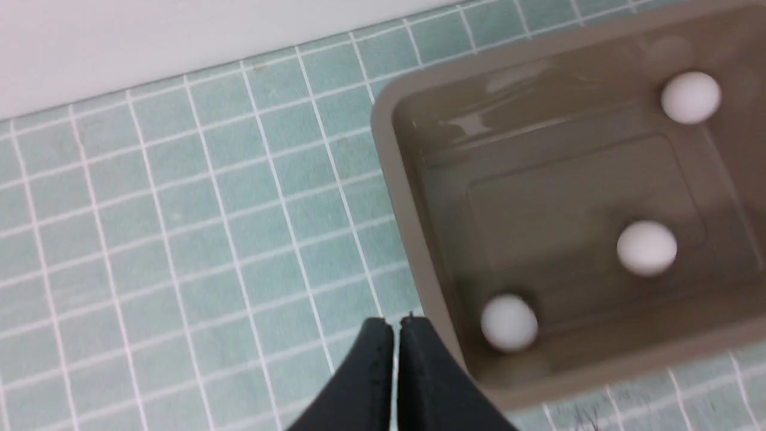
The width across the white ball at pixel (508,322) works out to 4.0 cm.
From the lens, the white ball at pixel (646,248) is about 38.1 cm away.
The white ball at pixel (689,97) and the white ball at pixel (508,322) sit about 22.0 cm from each other.
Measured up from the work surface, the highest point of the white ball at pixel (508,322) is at 3.5 cm.
